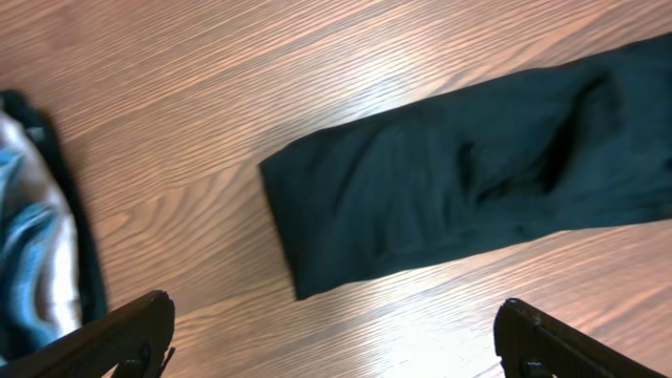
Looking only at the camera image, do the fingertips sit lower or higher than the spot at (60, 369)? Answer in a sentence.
In the camera image, the fingertips appear higher than the spot at (60, 369).

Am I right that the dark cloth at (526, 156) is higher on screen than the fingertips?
Yes.

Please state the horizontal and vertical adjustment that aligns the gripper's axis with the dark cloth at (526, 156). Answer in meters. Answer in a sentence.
In the tool frame, pointing the fingers straight at the dark cloth at (526, 156) calls for a shift of 0.190 meters to the right and 0.048 meters down.

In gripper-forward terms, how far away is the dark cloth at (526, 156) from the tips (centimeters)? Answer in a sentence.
The fingertips would come level with the dark cloth at (526, 156) after a forward move of 24.9 centimeters.

